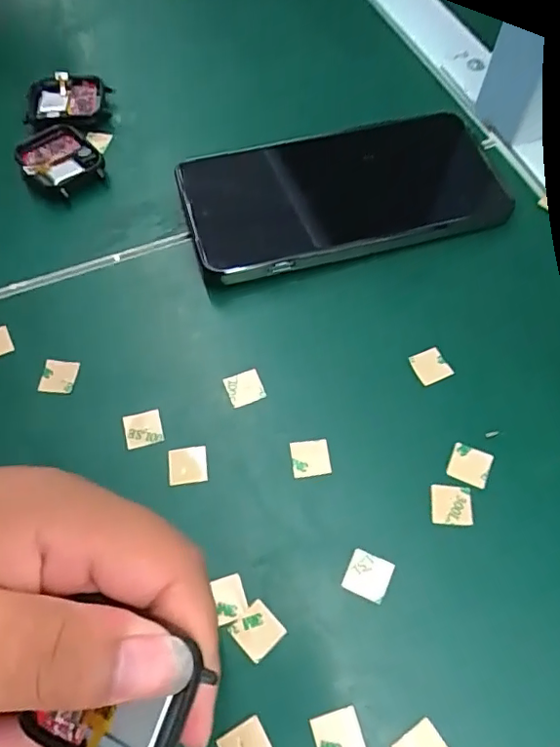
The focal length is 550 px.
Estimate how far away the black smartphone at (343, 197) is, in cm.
28.6
